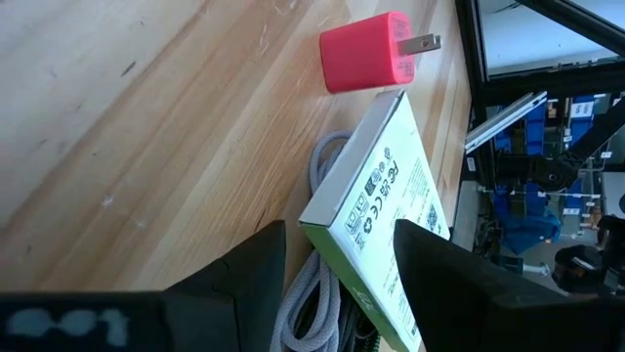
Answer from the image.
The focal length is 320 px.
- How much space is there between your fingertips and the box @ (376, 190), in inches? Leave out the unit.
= 1.2
